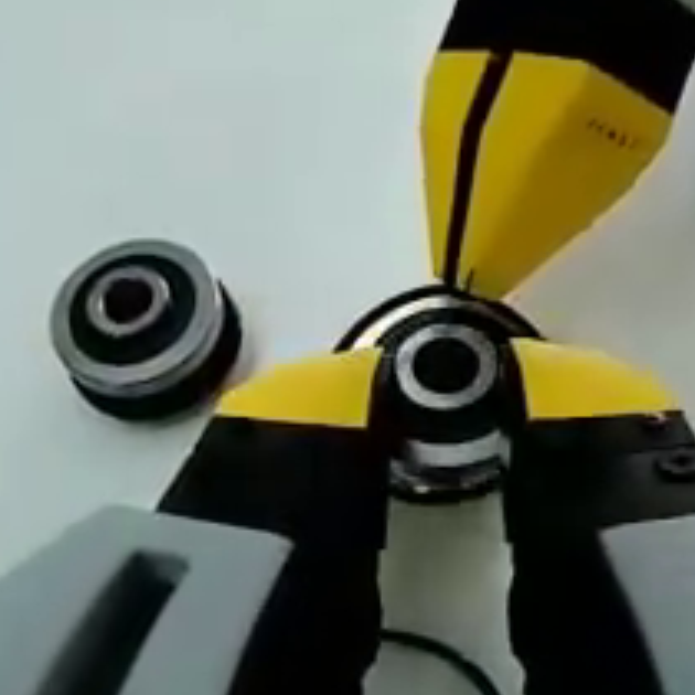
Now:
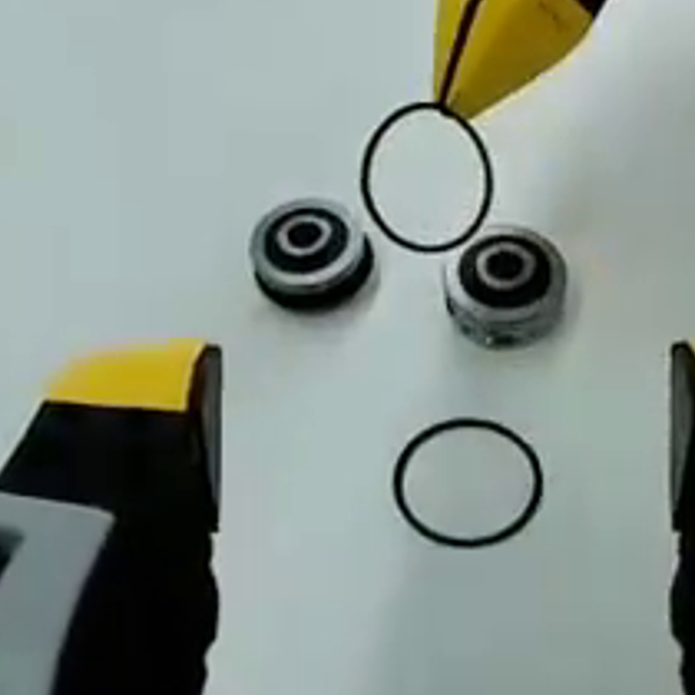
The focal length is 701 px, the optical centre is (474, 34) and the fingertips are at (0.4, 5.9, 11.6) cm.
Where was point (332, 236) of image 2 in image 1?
[170, 305]
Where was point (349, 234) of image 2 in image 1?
[198, 302]
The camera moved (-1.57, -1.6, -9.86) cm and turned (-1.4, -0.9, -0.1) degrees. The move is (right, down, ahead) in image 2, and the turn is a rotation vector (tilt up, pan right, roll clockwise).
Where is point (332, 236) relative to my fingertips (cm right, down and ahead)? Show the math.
Same point in image 1: (170, 305)
Lens distortion: too large to triangulate
Depth by eye: about 24.2 cm
Right of the camera: about -5.1 cm
Down from the camera: about 7.3 cm
From the fingertips = (right, down, depth) - fingertips = (-5.1, 7.3, 24.2) - (0.4, 5.9, 11.6) = (-5.5, 1.4, 12.6) cm
If I closed now, would that point be between the fingertips? no
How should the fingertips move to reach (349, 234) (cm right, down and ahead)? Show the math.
Same point in image 1: (198, 302)
Lens distortion: too large to triangulate
Depth by eye: about 24.4 cm
Right of the camera: about -4.5 cm
Down from the camera: about 7.2 cm
From the fingertips = (right, down, depth) - fingertips = (-4.5, 7.2, 24.4) - (0.4, 5.9, 11.6) = (-4.9, 1.3, 12.8) cm
If I closed now, would that point be between the fingertips? no
